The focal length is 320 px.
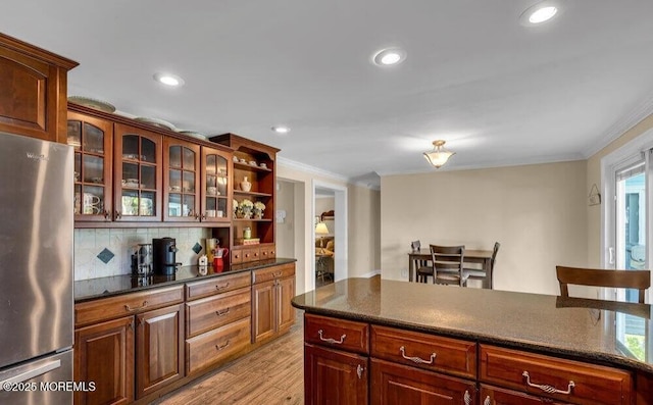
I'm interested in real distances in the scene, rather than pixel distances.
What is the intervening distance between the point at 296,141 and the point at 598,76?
2.75m

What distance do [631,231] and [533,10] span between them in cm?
313

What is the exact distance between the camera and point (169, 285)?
2473mm

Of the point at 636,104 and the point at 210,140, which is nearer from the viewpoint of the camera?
the point at 636,104

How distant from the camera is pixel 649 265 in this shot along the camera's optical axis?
8.70ft

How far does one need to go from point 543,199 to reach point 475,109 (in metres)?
3.15

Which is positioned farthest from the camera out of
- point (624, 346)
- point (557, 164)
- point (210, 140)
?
point (557, 164)

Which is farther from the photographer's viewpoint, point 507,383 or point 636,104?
point 636,104

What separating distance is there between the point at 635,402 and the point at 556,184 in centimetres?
457

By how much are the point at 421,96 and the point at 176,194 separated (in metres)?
2.29

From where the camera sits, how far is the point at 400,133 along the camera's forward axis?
11.3 ft

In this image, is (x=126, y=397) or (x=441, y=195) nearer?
(x=126, y=397)

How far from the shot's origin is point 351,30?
5.13 feet

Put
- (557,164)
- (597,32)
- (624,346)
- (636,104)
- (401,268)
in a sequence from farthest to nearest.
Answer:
(401,268)
(557,164)
(636,104)
(597,32)
(624,346)

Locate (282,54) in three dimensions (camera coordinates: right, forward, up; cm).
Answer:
(-25, 180, 84)

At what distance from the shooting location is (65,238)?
66.5 inches

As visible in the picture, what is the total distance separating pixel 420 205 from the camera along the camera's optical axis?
5871 millimetres

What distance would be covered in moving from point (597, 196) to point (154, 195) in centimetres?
512

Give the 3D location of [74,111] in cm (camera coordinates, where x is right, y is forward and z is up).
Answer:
(-176, 221, 64)

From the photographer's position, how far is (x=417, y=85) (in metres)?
2.21

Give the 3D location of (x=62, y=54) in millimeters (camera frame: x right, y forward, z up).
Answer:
(-1485, 1778, 833)

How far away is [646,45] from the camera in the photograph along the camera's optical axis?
1.70 m

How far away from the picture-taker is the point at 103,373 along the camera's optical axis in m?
2.07
